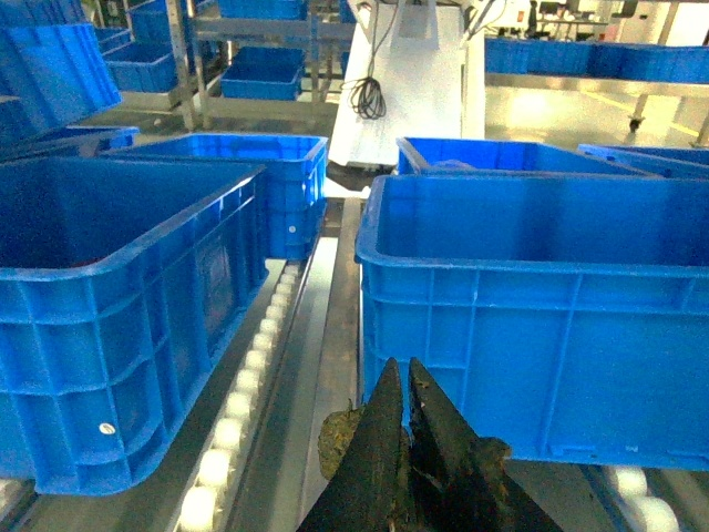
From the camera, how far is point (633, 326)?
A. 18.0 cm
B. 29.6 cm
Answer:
B.
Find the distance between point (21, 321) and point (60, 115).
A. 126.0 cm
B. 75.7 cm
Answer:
B.
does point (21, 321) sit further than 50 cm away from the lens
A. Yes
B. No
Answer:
B.
